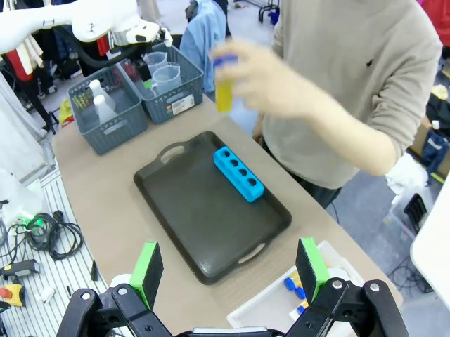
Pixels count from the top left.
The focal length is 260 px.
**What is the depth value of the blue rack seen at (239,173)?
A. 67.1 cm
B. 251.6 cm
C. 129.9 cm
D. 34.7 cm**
A

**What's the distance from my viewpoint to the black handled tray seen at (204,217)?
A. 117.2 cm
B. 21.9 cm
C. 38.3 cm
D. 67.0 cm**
D

